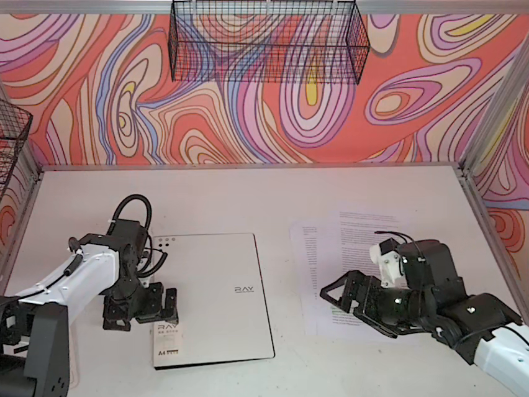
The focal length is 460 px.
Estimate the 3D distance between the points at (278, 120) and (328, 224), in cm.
30.0
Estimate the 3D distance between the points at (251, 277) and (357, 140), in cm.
50.2
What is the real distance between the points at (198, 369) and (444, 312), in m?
0.483
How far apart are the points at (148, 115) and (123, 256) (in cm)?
55.9
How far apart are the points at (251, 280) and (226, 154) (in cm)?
40.1
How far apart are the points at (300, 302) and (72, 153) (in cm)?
73.0
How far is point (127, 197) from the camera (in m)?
0.833
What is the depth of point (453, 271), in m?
0.622
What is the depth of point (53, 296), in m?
0.517
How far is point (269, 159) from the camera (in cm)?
127.5
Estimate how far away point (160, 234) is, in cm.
109.4
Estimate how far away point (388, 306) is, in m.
0.694
